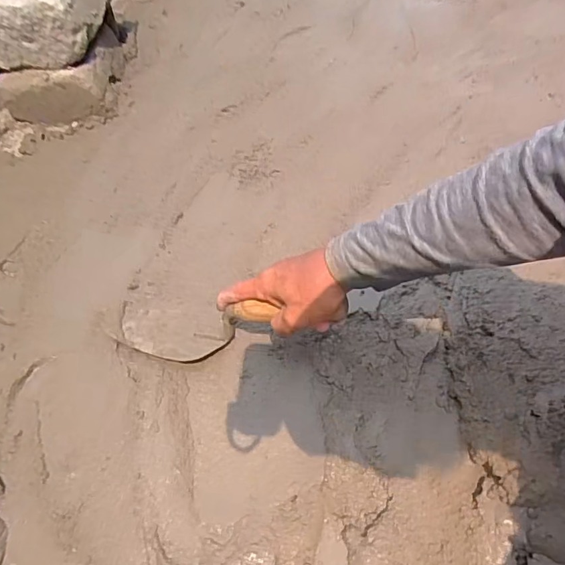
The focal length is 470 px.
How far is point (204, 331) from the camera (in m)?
0.51
